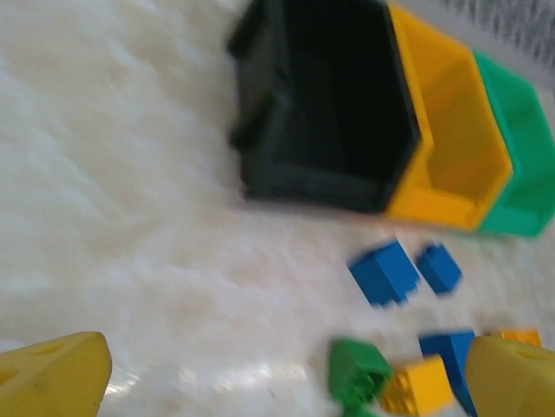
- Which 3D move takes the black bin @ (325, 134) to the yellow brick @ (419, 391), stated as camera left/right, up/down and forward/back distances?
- 5.4 centimeters to the right, 19.3 centimeters down, 8.1 centimeters back.
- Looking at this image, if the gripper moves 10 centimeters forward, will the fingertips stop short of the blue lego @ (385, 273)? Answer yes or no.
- Yes.
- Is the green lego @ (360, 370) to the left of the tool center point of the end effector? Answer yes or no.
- No.
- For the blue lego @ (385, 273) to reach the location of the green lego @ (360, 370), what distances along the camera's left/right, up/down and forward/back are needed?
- 2.4 centimeters to the left, 5.9 centimeters down, 2.8 centimeters back.
